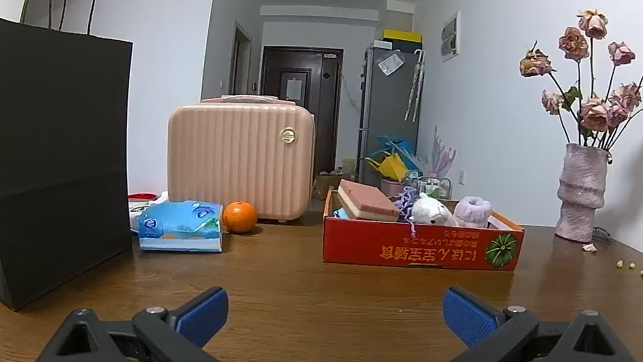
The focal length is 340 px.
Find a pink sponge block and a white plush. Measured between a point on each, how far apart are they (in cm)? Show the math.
Pink sponge block: pixel (368, 200), depth ~ 51.0 cm
White plush: pixel (431, 211), depth ~ 47.7 cm
Offset in the image plane ~ 9.1 cm
Depth offset = 51.0 - 47.7 = 3.3 cm
Distance = sqrt(offset in the image plane**2 + depth offset**2) = sqrt(9.1**2 + 3.3**2) = 9.7 cm
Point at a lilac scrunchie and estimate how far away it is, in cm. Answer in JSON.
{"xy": [472, 211], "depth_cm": 51.5}
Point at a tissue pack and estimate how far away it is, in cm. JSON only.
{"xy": [180, 226], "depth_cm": 46.8}
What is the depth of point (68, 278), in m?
0.331
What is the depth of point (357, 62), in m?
4.622
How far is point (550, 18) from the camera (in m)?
1.025
